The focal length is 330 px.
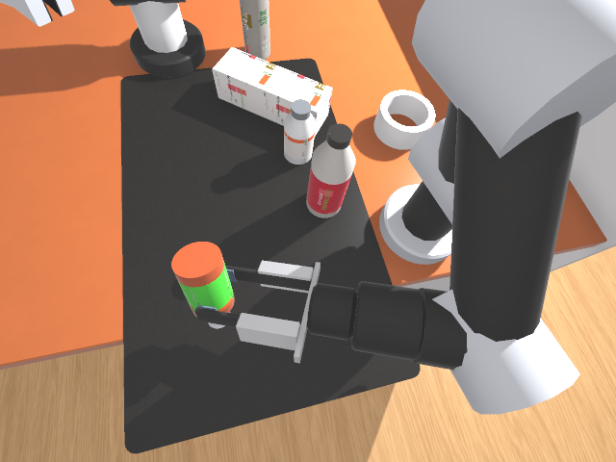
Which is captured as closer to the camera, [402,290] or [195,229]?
[402,290]

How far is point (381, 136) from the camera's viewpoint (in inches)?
24.10

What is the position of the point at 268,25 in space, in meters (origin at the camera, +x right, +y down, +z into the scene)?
(-0.077, -0.395, 0.628)

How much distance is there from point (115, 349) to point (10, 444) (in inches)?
16.77

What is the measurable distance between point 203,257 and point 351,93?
489mm

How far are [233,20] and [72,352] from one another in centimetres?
71.6

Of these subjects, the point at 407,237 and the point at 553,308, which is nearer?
the point at 407,237

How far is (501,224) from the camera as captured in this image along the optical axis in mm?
241

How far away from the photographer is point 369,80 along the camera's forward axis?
26.98 inches

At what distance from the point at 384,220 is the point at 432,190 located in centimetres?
12.5

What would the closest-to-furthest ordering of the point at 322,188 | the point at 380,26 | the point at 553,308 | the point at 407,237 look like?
1. the point at 322,188
2. the point at 407,237
3. the point at 380,26
4. the point at 553,308

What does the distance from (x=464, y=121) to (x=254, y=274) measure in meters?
0.267

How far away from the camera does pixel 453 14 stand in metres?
0.205

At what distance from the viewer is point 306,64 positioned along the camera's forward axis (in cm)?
69.0

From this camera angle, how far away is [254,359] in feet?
1.465

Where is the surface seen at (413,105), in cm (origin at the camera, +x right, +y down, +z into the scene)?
(20.1, -24.0, 62.3)

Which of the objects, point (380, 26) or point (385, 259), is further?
point (380, 26)

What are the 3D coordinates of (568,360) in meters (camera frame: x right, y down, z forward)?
(0.230, 0.115, 0.289)

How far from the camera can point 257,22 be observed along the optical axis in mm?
607

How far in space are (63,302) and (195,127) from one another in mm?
353

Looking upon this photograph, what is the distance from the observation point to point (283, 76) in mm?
578

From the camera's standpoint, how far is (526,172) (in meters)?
0.220

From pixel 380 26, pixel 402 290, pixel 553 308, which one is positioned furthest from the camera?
pixel 553 308
